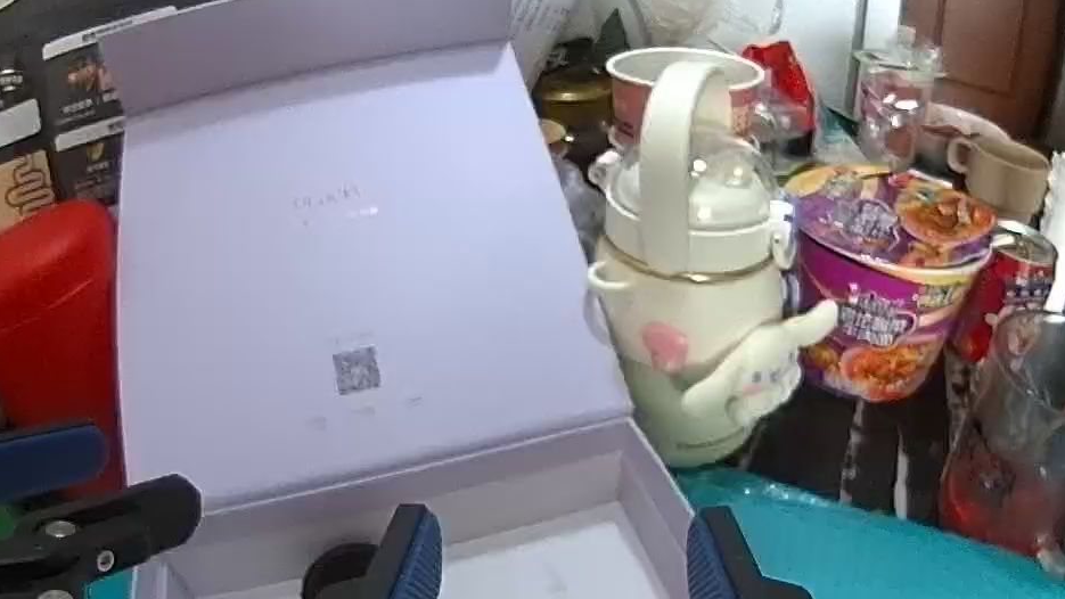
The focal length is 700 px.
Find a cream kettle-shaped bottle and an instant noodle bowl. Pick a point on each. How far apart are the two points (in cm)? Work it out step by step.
Cream kettle-shaped bottle: pixel (695, 252), depth ≈ 28.3 cm
Instant noodle bowl: pixel (898, 313), depth ≈ 35.2 cm
Gap in the image plane ≈ 13.0 cm
Depth gap = 35.2 - 28.3 = 6.9 cm
Total distance = √(gap in the image plane² + depth gap²) = √(13.0² + 6.9²) = 14.7 cm
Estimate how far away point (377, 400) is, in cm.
28.2
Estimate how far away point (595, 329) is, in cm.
30.9
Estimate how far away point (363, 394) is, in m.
0.282
